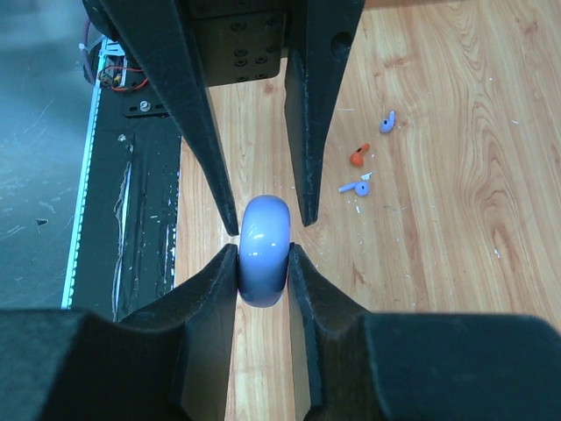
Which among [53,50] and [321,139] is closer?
[321,139]

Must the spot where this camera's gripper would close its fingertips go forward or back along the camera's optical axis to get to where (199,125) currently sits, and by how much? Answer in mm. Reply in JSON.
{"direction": "back", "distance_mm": 24}

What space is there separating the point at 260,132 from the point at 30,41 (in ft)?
1.286

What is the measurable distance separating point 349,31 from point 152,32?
6.3cm

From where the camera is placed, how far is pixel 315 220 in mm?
159

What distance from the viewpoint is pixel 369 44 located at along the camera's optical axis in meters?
0.457

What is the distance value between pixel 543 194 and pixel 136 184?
18.57 inches

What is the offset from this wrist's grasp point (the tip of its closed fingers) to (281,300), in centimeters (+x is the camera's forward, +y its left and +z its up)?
(21.5, -1.1, -7.9)

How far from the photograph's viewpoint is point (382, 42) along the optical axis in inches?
17.95

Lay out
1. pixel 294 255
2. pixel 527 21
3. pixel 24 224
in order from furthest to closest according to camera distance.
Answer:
pixel 527 21, pixel 24 224, pixel 294 255

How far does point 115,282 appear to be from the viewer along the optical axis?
383 mm

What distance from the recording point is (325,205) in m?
0.393

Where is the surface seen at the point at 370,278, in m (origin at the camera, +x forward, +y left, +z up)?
(0.363, -0.099, -0.075)

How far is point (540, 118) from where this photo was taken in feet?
1.319

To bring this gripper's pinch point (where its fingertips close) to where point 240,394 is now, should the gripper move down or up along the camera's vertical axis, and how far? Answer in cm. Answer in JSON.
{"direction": "down", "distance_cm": 16.7}

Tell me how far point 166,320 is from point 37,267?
42.1cm

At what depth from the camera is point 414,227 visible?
37.6 centimetres

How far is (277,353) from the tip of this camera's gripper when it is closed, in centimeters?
23.7

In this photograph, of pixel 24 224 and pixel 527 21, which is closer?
pixel 24 224

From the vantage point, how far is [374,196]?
1.283ft

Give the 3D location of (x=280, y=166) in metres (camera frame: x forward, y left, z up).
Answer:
(0.413, -0.003, 0.051)

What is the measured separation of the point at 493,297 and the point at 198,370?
1.214 ft

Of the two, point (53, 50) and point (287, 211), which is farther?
point (53, 50)

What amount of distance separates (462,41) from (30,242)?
603 millimetres

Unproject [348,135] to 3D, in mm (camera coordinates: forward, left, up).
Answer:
(418, -86, 89)

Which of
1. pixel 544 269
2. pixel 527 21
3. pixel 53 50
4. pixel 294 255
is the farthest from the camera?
pixel 53 50

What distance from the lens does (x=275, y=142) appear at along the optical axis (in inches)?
16.66
